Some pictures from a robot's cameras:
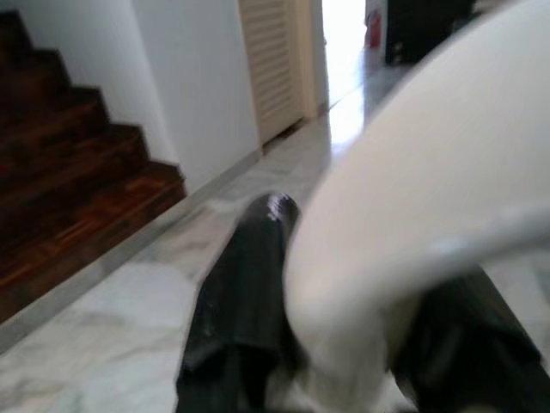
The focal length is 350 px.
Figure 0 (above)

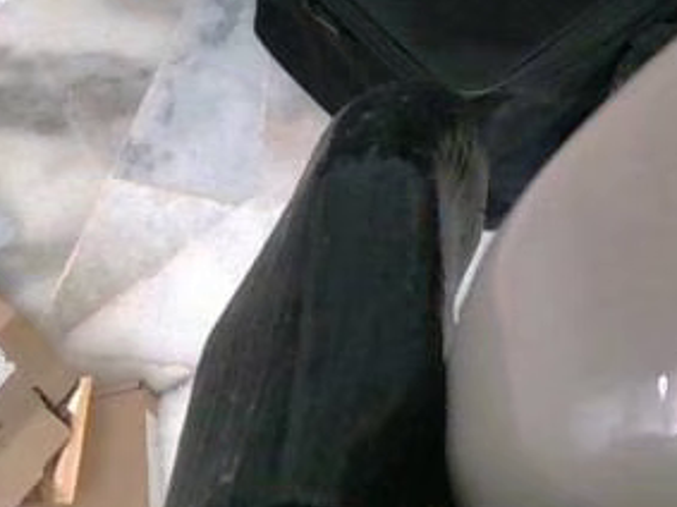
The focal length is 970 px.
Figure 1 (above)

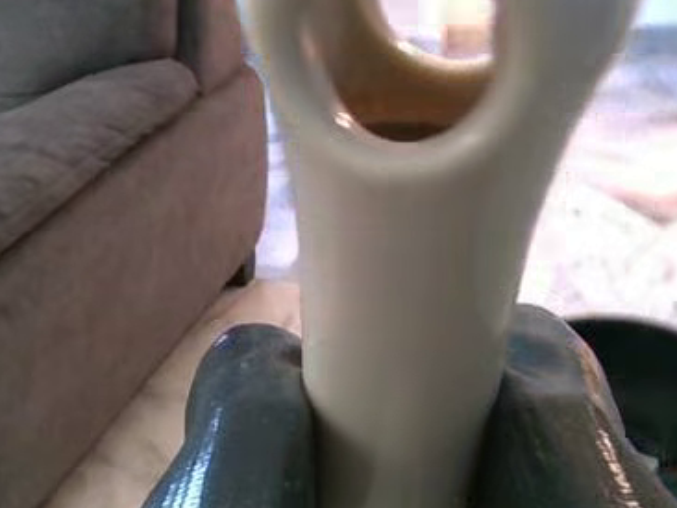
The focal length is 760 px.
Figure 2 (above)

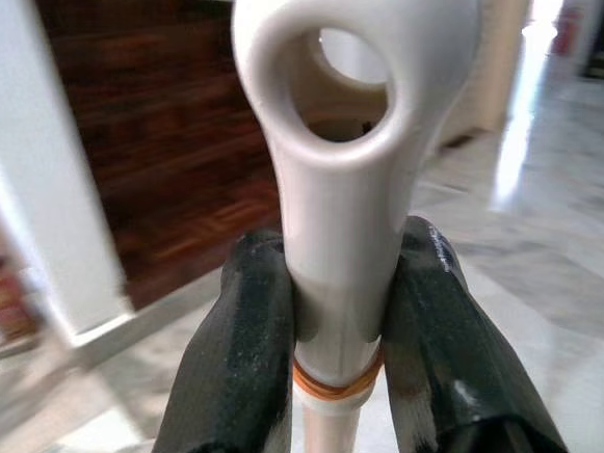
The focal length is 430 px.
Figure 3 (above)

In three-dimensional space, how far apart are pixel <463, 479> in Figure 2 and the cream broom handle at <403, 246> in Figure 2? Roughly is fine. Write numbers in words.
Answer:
three centimetres
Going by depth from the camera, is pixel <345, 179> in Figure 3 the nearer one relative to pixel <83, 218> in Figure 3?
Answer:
yes
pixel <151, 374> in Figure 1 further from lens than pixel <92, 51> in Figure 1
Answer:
no
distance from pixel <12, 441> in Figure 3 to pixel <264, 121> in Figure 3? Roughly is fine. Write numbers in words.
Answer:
one hundred ten centimetres
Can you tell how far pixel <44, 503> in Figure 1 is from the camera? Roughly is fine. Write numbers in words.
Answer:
seventy-four centimetres
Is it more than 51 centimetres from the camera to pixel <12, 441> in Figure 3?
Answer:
yes
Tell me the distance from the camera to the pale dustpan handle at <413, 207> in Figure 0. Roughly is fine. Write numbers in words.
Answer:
six centimetres
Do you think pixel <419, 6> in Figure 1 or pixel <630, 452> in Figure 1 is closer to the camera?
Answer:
pixel <630, 452> in Figure 1
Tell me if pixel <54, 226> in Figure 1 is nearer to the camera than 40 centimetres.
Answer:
no
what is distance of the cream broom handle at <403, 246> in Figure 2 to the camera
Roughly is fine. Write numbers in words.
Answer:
six centimetres
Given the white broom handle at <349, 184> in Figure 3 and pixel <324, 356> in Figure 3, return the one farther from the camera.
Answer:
pixel <324, 356> in Figure 3
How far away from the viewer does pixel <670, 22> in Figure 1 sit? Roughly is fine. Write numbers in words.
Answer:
sixty-eight centimetres
